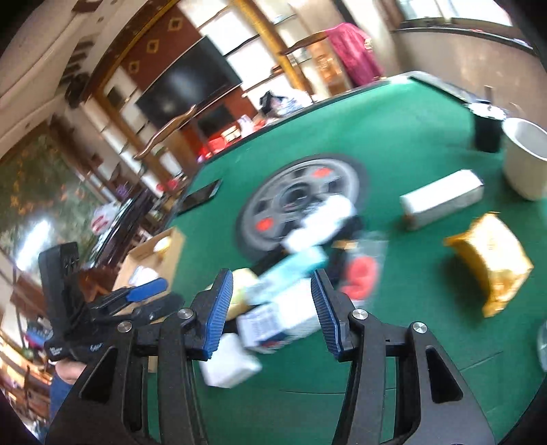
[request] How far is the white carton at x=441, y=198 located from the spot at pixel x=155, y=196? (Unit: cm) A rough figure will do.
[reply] Around 321 centimeters, point to point.
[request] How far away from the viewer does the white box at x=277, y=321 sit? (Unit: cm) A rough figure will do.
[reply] The depth is 16 centimeters.
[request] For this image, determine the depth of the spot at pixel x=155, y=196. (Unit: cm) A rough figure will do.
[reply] Looks like 275 centimeters.
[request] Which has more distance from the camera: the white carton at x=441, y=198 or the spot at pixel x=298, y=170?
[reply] Looks like the spot at pixel x=298, y=170.
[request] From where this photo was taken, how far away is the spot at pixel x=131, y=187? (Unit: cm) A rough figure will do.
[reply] About 296 centimeters.
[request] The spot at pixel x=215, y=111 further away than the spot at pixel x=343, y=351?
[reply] Yes
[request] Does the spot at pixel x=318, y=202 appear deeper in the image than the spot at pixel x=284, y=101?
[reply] No
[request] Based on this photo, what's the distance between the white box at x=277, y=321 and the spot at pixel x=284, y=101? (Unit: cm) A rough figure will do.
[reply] About 185 centimeters.
